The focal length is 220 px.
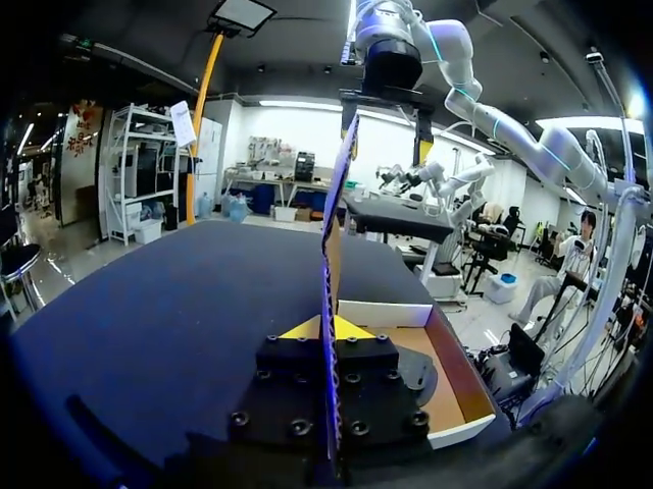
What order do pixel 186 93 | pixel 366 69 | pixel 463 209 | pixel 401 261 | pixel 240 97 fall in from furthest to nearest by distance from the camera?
pixel 240 97 > pixel 186 93 > pixel 463 209 > pixel 401 261 > pixel 366 69

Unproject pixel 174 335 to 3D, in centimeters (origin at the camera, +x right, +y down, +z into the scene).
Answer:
(-18.5, 11.7, 19.3)

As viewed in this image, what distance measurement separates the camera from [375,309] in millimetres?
271

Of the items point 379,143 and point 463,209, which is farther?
point 379,143

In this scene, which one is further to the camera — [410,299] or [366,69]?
[410,299]

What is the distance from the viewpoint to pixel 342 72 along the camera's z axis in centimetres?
368.1

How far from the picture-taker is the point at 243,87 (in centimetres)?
374.0

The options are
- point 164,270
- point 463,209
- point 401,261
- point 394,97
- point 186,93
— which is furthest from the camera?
point 186,93

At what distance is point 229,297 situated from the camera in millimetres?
297

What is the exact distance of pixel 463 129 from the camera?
4066 millimetres

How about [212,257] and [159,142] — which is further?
[159,142]

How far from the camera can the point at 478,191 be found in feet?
4.586

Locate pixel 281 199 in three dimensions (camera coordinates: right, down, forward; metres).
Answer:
(-0.991, -0.849, 4.406)

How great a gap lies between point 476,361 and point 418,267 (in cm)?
93.1

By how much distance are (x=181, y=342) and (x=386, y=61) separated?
411 millimetres

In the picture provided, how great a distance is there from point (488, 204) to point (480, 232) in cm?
344.5

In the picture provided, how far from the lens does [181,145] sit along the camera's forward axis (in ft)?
2.367

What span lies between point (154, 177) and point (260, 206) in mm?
2320

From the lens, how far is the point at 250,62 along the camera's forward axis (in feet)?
10.618

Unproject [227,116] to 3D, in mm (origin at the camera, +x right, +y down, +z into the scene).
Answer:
(-2216, -2695, 3789)

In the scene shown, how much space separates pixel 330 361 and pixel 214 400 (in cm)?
15.9

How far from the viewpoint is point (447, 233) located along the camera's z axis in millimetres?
1356

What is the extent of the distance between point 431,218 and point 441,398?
1.564 meters
